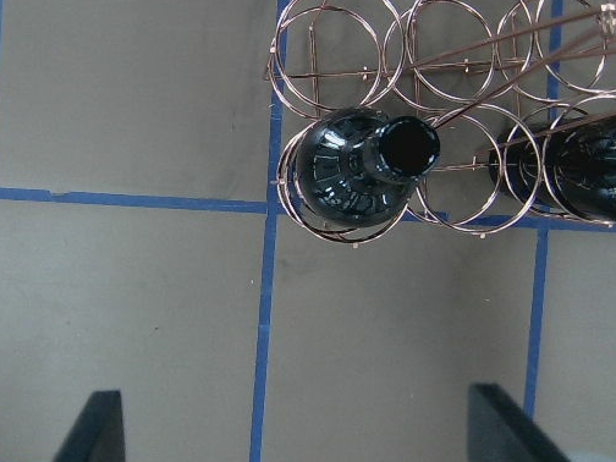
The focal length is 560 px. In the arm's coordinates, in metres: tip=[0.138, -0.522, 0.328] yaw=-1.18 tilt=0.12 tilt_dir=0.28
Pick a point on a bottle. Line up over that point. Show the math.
Bottle: pixel (381, 147)
Spot straight below the gripper: (260, 268)
Gap right in the image ≈ 0.044 m
Gap up in the image ≈ 0.078 m
Image right, in the arm's axes = (cos(yaw), sin(yaw)) = (cos(-1.18), sin(-1.18)) = (0.381, -0.925)
Image up, in the arm's axes = (-sin(yaw), cos(yaw)) = (0.925, 0.381)
Move = gap right × image right + gap up × image up = 0.044 × (0.381, -0.925) + 0.078 × (0.925, 0.381) = (0.089, -0.011) m
Target = tip + move = (0.138, -0.522) + (0.089, -0.011) = (0.227, -0.533) m
Length of the move = √(0.089² + (-0.011)²) = 0.090 m
Lined up to begin with (within 0.02 m)? 0.090 ≥ 0.02, so no
